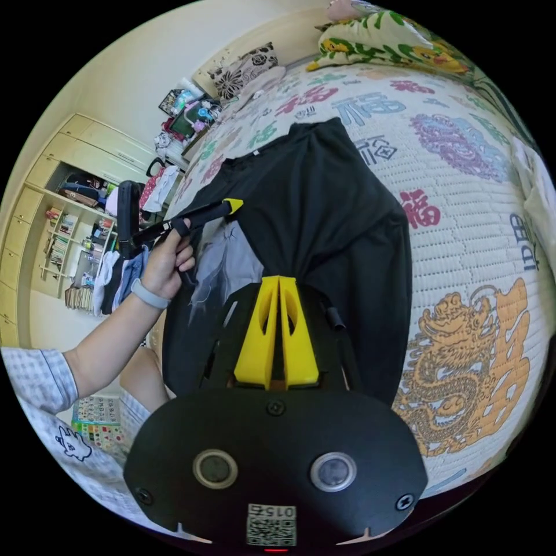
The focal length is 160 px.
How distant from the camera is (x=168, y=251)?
0.681ft

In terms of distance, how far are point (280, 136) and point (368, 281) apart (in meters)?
0.36

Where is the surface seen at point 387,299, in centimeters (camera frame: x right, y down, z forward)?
(9.5, 1.5, 12.4)

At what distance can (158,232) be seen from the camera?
19.9 cm

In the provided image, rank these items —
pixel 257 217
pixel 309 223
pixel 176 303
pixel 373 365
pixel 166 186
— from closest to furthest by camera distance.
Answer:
pixel 373 365
pixel 309 223
pixel 257 217
pixel 176 303
pixel 166 186

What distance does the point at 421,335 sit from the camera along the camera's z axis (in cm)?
10.2

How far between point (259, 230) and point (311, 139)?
188 mm

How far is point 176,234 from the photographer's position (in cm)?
20.9

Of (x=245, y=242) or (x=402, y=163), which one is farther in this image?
(x=245, y=242)

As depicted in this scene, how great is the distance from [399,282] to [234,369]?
14.3 cm

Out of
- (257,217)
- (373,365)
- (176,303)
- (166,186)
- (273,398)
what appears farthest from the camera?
(166,186)

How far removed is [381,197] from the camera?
5.42 inches

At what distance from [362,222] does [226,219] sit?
24.8cm

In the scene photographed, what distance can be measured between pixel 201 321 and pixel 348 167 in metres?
0.34

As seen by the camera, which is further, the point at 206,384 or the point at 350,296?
the point at 350,296

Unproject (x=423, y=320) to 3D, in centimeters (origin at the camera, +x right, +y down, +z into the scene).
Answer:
(12.2, 3.3, 10.4)

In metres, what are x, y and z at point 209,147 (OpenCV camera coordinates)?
(-0.383, -0.742, 0.668)

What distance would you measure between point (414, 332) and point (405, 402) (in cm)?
6.4

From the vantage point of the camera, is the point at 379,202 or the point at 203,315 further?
the point at 203,315

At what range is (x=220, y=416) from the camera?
4.1cm

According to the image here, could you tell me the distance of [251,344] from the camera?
7.1 centimetres

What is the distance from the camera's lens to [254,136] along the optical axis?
35.5 centimetres

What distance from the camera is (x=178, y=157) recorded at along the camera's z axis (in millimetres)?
1326
